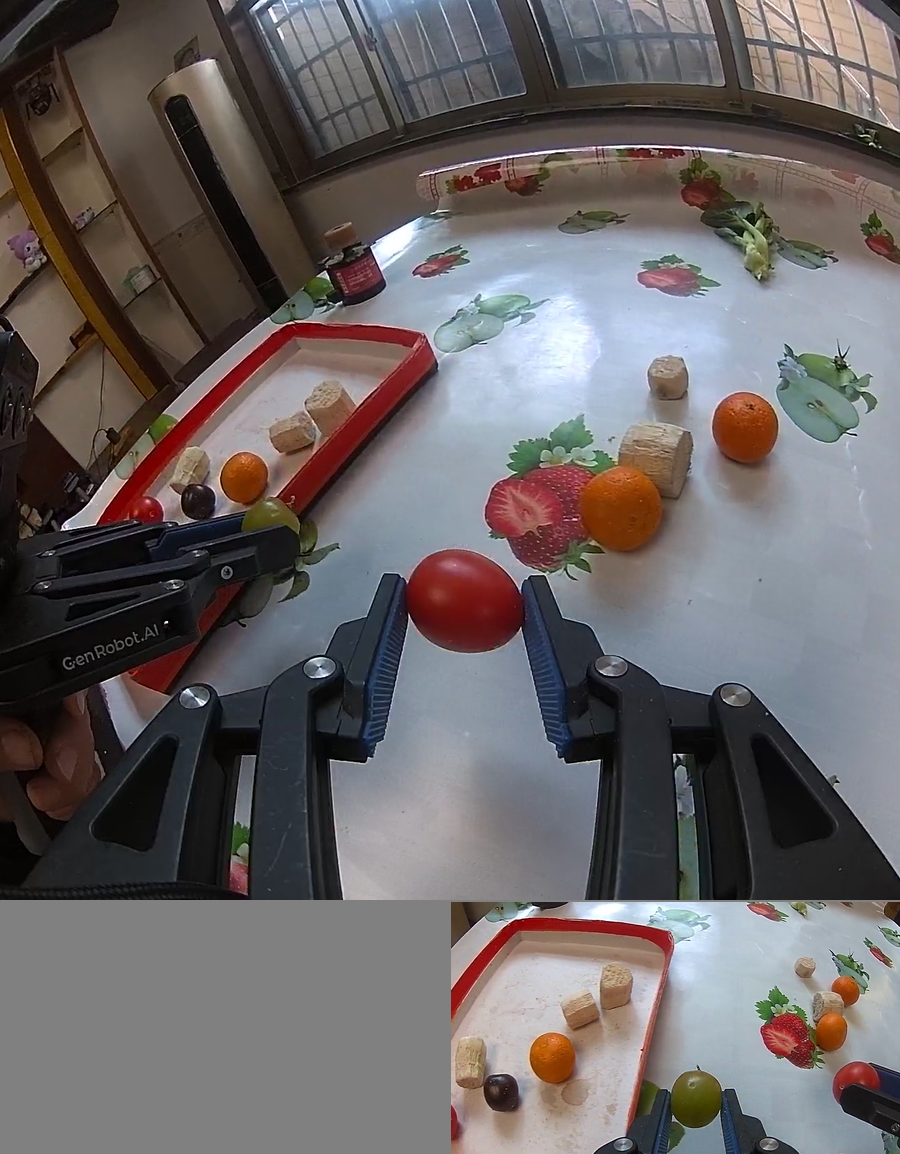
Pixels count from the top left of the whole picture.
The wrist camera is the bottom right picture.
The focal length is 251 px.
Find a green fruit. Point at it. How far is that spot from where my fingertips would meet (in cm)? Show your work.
Where the fingertips would meet: pixel (694, 1097), depth ~ 13.1 cm
Green fruit: pixel (696, 1099), depth ~ 11.2 cm
Ahead = object depth - fingertip depth = 11.2 - 13.1 = -1.9 cm
Right of the fingertips ~ 0.1 cm
Down from the fingertips ~ -0.4 cm
Distance = sqrt(ahead**2 + right**2 + down**2) = sqrt((-1.9)**2 + 0.1**2 + (-0.4)**2) = 1.9 cm
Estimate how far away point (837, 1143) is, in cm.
16.7
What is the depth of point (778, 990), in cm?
25.7
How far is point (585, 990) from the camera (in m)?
0.183
